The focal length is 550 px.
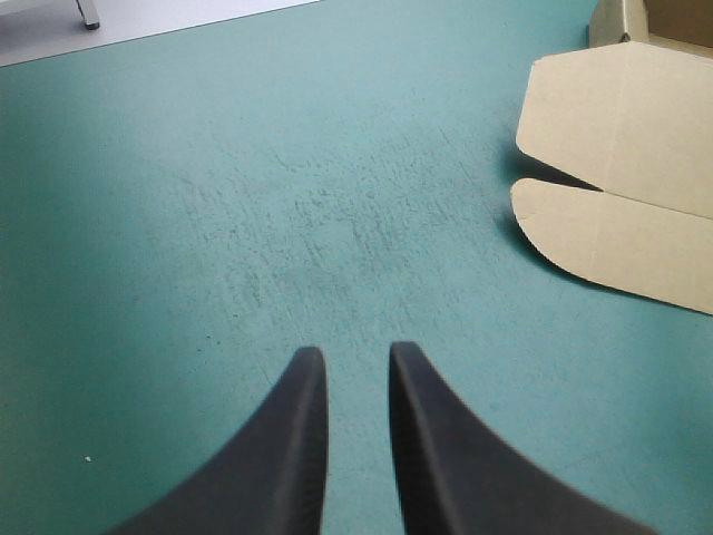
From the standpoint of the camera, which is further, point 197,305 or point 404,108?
point 404,108

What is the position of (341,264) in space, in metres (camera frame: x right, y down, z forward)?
(-0.010, 0.024, 0.538)

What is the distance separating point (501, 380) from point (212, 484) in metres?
0.449

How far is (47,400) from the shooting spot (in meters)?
0.450

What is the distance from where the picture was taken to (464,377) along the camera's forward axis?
1.585 ft

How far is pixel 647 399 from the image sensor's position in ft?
1.586

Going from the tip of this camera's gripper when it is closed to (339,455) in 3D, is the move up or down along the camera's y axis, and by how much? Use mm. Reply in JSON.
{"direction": "down", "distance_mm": 140}

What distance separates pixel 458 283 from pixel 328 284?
0.127 m

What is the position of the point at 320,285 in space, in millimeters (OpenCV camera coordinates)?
(-30, 44, 523)

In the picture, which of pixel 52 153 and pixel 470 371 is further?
pixel 52 153

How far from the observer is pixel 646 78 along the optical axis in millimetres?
586

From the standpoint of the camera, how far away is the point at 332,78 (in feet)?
2.245

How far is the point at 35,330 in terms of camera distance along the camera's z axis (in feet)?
1.579

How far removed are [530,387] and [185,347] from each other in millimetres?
302

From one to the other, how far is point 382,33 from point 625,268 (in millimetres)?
426

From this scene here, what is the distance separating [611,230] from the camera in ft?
1.817

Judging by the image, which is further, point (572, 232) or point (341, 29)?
point (341, 29)

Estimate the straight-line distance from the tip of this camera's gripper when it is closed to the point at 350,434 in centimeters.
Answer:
35.3

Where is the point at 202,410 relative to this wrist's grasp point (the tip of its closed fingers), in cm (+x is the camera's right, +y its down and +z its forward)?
(-12.4, 10.8, 33.3)

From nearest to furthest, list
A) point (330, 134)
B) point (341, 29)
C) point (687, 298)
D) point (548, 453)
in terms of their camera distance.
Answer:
point (548, 453)
point (687, 298)
point (330, 134)
point (341, 29)

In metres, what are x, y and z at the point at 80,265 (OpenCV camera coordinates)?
(-0.253, 0.024, 0.519)

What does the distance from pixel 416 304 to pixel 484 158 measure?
20.8cm

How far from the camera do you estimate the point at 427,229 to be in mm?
568

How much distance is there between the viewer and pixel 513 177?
2.016 ft

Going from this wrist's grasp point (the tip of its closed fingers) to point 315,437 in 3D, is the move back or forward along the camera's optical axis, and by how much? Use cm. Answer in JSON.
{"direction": "back", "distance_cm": 2.7}

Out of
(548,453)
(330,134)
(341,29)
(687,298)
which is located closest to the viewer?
(548,453)

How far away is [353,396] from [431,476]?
1.345 ft
